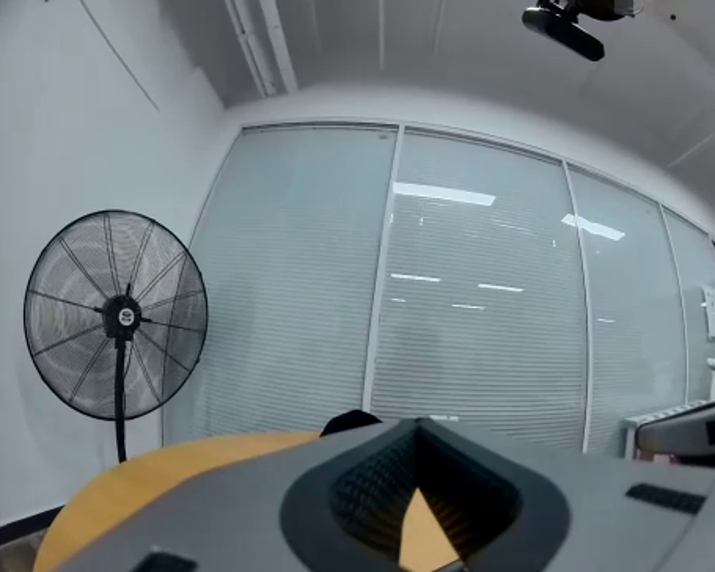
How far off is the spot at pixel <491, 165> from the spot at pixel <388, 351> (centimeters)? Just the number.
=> 118
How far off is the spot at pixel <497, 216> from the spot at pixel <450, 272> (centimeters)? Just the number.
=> 43
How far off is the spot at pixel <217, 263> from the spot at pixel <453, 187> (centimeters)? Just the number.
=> 127
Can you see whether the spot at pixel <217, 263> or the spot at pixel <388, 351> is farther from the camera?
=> spot at pixel <217, 263>
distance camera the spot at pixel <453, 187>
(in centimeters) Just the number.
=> 113
